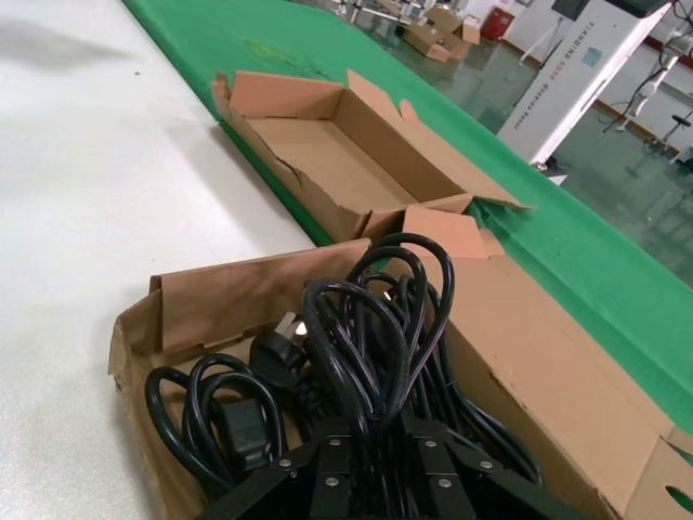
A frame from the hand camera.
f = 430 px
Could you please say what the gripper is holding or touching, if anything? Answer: A bundled black power cable.
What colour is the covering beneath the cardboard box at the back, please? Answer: Green.
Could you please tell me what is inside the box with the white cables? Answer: The cables are black, not white.
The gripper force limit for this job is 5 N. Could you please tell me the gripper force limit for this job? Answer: 5 N.
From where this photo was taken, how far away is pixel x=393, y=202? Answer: 0.507 m
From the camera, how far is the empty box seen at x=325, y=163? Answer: 0.506 m
